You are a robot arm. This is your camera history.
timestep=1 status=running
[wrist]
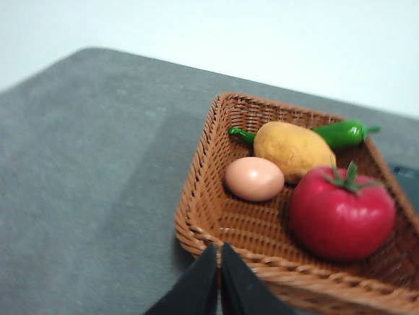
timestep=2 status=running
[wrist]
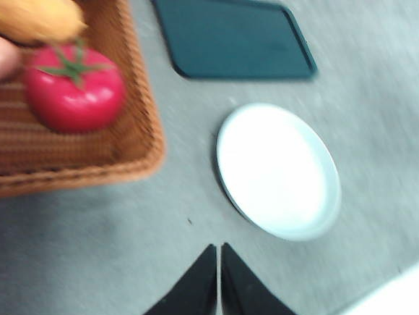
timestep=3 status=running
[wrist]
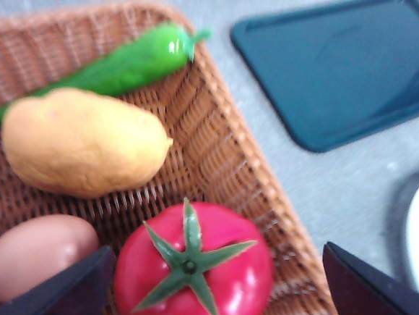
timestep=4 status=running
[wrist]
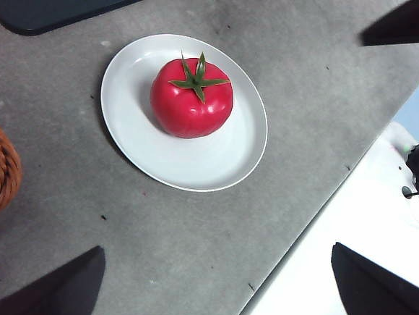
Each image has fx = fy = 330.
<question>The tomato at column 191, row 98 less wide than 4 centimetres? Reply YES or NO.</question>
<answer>NO</answer>
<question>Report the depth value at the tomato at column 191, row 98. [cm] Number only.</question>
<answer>30.3</answer>
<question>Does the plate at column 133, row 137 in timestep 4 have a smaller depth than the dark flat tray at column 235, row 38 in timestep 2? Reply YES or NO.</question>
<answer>YES</answer>
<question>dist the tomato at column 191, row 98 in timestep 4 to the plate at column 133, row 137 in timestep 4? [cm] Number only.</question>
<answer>7.2</answer>
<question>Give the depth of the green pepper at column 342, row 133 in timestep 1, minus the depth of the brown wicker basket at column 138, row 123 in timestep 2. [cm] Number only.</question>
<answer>6.6</answer>
